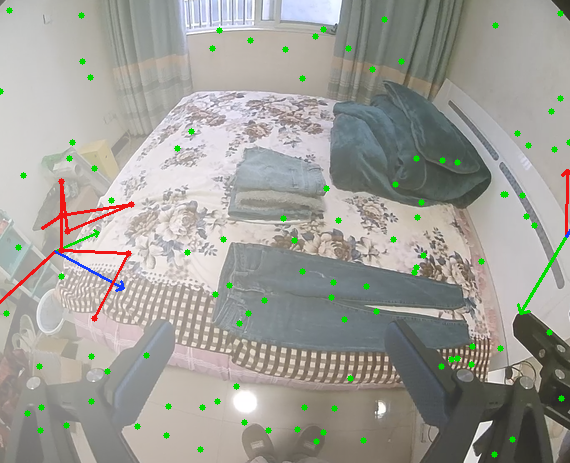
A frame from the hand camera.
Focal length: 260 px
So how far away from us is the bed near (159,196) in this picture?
about 0.970 metres
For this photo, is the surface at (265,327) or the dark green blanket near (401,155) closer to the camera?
the surface at (265,327)
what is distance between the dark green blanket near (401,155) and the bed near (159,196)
about 1.030 metres
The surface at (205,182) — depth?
about 1.029 metres
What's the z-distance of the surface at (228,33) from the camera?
about 1.499 metres
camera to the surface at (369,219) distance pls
about 0.986 metres
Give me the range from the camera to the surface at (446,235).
about 0.975 metres
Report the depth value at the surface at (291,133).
about 1.312 metres
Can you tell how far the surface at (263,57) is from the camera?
about 1.643 metres
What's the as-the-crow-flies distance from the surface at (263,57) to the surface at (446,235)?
about 1.751 metres
